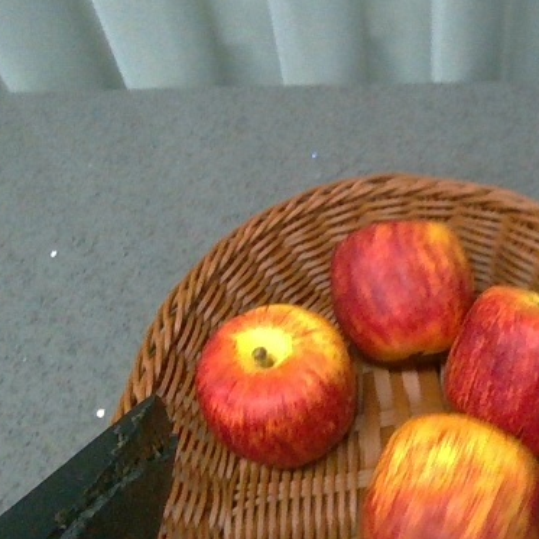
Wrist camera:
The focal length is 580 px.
Should the gripper move up or down in the image if it needs to get away from the red apple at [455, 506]?

up

The red apple must be brought in line with the gripper. Does it move left or right in the image?

left

